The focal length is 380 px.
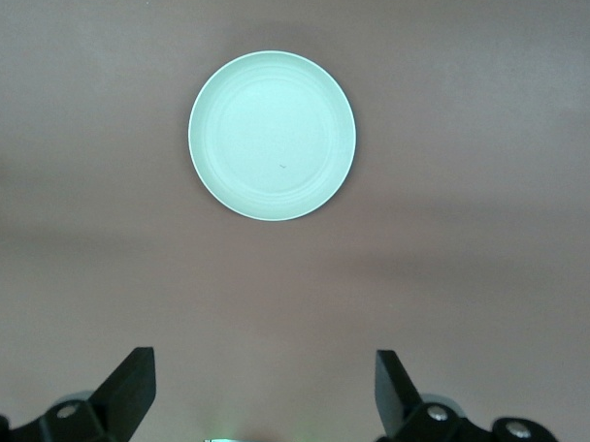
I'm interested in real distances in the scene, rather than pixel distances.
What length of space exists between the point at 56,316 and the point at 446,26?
2.367 ft

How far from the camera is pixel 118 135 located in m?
0.525

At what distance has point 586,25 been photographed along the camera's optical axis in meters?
0.489

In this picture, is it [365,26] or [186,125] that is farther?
[186,125]

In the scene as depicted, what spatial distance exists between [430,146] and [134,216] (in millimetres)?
442

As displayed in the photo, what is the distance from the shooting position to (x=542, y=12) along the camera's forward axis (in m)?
0.485

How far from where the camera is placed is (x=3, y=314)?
597 millimetres

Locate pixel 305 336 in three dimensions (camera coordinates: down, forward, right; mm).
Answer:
(187, 606, 16)

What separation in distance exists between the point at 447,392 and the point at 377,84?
510mm

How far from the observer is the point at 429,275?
57.8 cm

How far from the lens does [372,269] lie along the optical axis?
57.6 centimetres

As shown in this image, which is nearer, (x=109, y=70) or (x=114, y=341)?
(x=109, y=70)

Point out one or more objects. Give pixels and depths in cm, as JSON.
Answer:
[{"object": "mint green plate", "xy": [272, 136], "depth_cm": 52.1}]

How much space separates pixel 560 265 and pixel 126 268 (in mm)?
668

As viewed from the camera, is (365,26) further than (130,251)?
No

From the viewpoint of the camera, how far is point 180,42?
0.493m

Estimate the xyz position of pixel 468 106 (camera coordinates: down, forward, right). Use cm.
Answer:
(-15.9, 51.5, 23.9)

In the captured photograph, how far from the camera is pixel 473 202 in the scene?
54.9 cm
